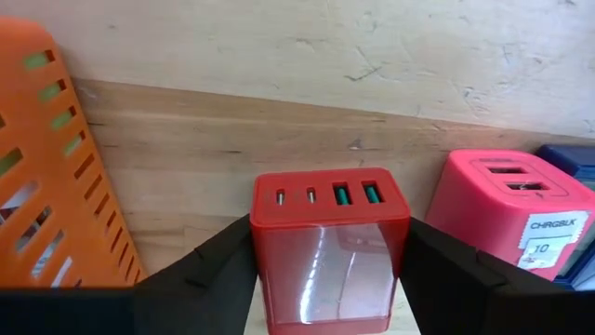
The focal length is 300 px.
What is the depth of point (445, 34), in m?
0.074
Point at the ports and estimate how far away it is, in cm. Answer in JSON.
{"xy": [342, 195], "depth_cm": 8.8}
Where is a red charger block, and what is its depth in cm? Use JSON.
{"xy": [327, 244], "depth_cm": 8.2}
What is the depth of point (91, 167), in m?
0.083
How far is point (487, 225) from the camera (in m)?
0.077
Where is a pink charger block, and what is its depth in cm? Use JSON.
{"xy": [510, 216], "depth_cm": 7.3}
